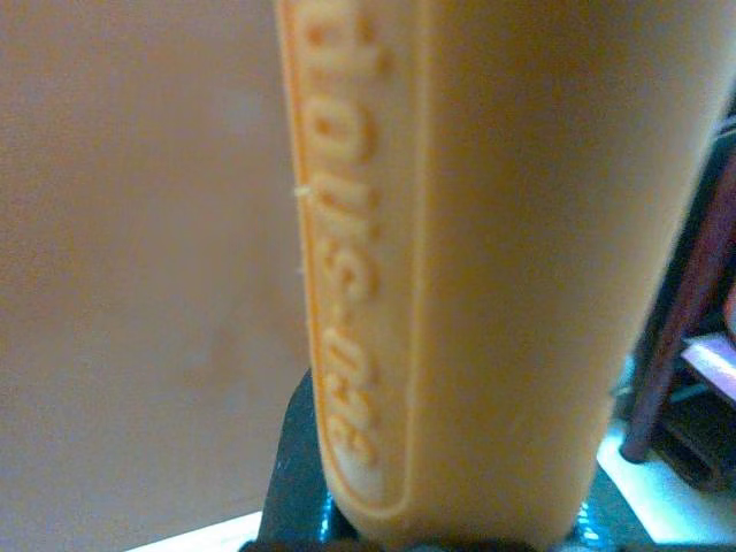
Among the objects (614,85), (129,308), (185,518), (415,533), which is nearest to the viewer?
(614,85)

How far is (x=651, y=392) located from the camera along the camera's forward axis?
0.850 m

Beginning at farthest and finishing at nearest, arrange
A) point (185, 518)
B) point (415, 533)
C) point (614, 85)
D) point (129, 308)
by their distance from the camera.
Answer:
1. point (185, 518)
2. point (129, 308)
3. point (415, 533)
4. point (614, 85)

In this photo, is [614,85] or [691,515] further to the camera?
[691,515]

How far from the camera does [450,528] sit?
6.7cm

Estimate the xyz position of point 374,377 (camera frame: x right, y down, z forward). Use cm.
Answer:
(0.0, 1.3, 6.1)

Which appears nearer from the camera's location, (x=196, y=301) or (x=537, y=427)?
(x=537, y=427)

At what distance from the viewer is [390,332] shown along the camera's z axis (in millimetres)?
56

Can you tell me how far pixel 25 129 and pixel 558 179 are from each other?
55.2 cm

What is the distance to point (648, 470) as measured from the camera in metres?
0.887

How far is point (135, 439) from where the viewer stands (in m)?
0.687

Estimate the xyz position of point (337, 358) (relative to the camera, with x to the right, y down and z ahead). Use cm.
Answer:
(-0.5, 1.1, 6.3)

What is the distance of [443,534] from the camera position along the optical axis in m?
0.067

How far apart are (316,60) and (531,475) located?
0.187 feet

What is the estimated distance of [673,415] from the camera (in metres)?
0.852

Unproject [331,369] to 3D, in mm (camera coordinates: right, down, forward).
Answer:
(-6, 13, 66)

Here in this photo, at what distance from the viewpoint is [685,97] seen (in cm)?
4.2

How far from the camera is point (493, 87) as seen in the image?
4.1 cm

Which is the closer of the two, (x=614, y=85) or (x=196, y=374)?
(x=614, y=85)

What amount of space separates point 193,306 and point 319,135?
0.591 meters

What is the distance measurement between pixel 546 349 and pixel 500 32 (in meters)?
0.033

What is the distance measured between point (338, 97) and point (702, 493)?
1.079 m
